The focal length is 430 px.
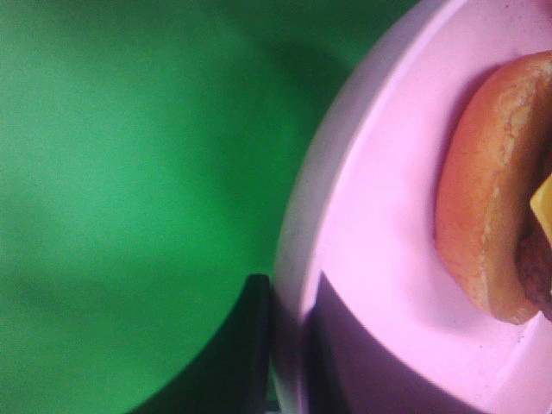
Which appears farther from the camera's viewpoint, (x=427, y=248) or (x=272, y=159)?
(x=272, y=159)

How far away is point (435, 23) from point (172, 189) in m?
0.133

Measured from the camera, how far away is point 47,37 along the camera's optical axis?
15.0 centimetres

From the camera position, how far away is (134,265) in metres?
0.190

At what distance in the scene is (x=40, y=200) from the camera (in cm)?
15.9

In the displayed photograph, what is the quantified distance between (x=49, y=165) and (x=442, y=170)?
0.466ft

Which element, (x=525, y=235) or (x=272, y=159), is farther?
(x=272, y=159)

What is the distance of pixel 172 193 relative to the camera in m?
0.192

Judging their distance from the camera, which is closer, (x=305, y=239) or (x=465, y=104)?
(x=305, y=239)

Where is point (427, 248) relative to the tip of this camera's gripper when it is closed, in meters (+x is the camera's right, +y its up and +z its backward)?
(0.054, 0.010, -0.036)

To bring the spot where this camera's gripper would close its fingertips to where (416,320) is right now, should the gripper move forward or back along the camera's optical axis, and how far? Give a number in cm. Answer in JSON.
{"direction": "forward", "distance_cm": 3.5}

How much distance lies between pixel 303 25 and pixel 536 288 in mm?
158

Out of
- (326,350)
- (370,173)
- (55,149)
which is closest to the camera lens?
(326,350)

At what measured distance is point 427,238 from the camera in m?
0.156

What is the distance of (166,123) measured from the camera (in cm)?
18.3

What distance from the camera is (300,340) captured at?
88 mm

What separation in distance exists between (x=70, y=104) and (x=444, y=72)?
12.9cm

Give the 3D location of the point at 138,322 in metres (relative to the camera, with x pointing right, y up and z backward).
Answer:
(-0.063, -0.060, -0.199)

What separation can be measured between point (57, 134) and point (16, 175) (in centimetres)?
2.0

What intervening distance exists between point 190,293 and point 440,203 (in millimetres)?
126

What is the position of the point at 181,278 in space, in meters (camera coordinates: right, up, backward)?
(-0.046, -0.042, -0.208)

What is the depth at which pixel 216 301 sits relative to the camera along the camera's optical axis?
0.226 metres

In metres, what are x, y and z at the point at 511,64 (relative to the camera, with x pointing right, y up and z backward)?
(0.079, 0.043, -0.147)

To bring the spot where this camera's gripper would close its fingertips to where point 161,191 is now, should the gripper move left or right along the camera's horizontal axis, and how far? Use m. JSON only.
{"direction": "left", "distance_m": 0.051}

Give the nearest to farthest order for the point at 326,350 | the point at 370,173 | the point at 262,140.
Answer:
1. the point at 326,350
2. the point at 370,173
3. the point at 262,140

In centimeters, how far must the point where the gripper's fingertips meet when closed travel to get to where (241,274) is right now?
11.4

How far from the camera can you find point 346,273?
0.432ft
